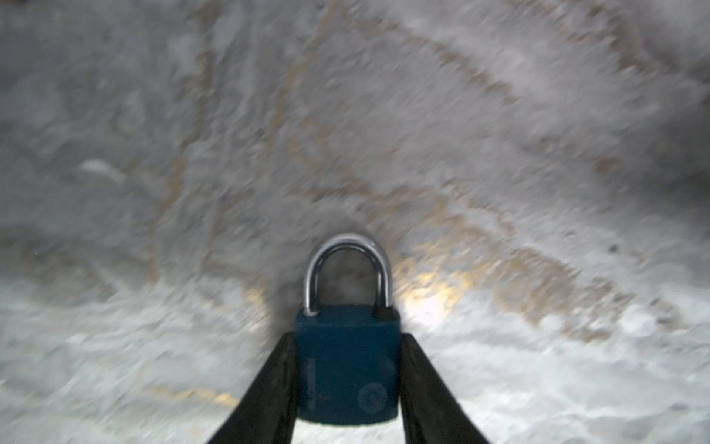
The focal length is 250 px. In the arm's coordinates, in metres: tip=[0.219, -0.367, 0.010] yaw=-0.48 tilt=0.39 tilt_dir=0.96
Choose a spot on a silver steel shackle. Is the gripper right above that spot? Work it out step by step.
Silver steel shackle: pixel (311, 280)
Where the gripper would land: (346, 351)
Gap right in the picture ≈ -0.013 m
Gap up in the picture ≈ 0.026 m
Picture right, in the arm's axes = (cos(yaw), sin(yaw)) = (cos(-0.48), sin(-0.48)) = (0.887, -0.462)
Picture up, in the arm's axes = (-sin(yaw), cos(yaw)) = (0.462, 0.887)
Move = gap right * picture right + gap up * picture up = -0.013 * (0.887, -0.462) + 0.026 * (0.462, 0.887) = (0.000, 0.029) m
New position = tip + move = (0.219, -0.367) + (0.000, 0.029) = (0.219, -0.338) m
Distance to move = sqrt(0.000^2 + 0.029^2) = 0.029 m
Lined up (within 0.02 m)? 0.029 >= 0.02, so no
